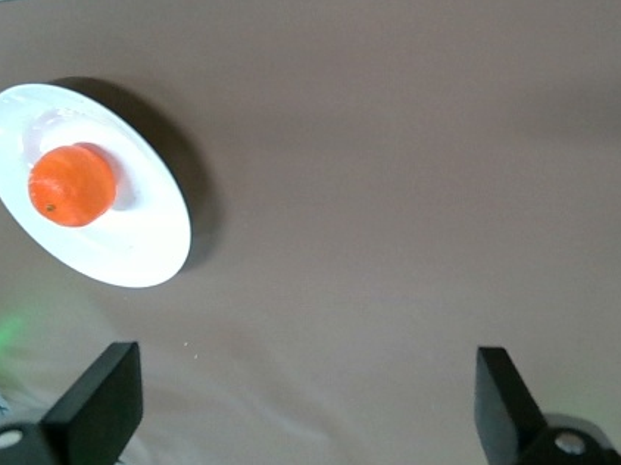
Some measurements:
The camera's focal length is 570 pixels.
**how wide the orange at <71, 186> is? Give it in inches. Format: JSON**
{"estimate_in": 2.8}

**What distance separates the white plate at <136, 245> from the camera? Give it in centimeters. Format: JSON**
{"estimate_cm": 56.7}

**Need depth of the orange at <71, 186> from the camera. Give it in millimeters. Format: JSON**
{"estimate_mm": 492}

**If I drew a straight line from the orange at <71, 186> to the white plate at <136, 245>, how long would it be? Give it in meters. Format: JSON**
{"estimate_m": 0.102}

